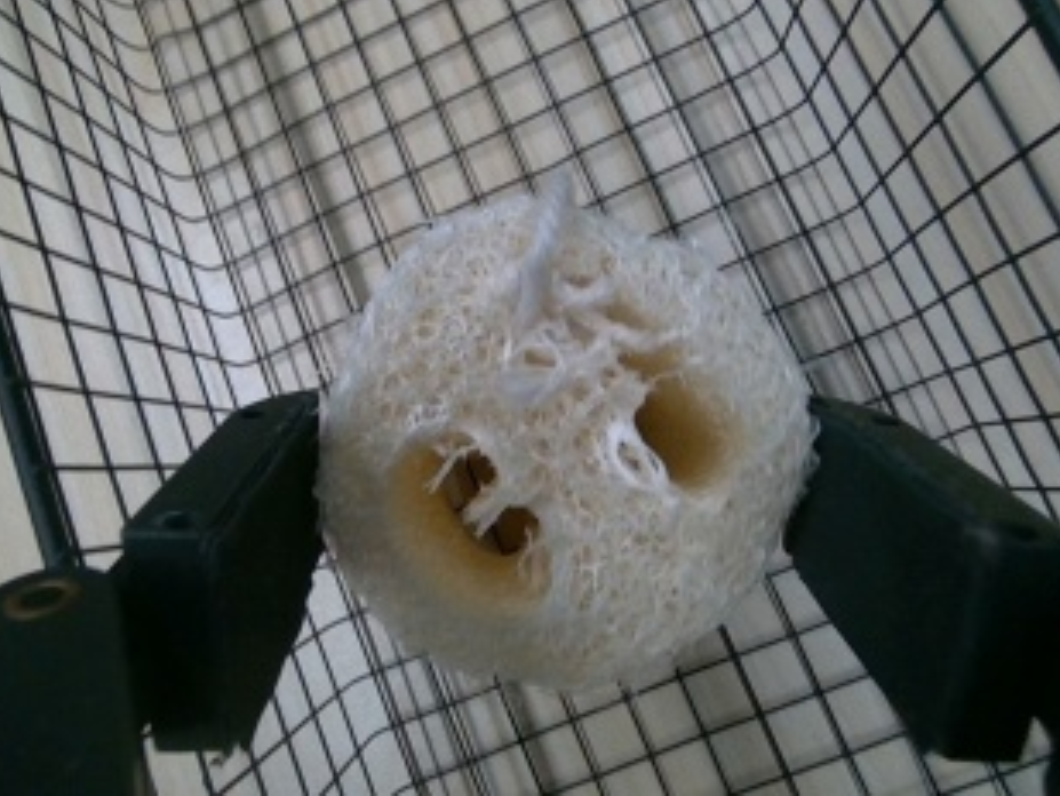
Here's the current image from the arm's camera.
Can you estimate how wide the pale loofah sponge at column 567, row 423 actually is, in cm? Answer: 4.9 cm
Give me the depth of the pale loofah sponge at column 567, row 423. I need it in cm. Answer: 7.7 cm
